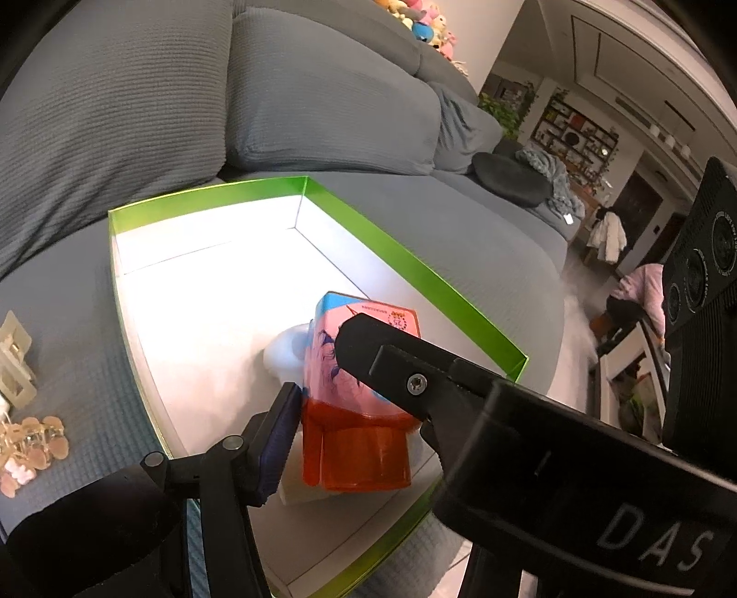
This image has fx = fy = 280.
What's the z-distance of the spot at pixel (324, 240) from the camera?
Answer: approx. 284 mm
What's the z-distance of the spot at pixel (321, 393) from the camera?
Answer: approx. 92 mm
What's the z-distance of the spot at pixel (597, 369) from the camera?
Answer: approx. 1129 mm
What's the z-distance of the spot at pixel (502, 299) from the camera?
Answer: approx. 379 mm
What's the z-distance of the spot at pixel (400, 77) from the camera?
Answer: approx. 521 mm
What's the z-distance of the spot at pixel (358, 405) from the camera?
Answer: approx. 91 mm
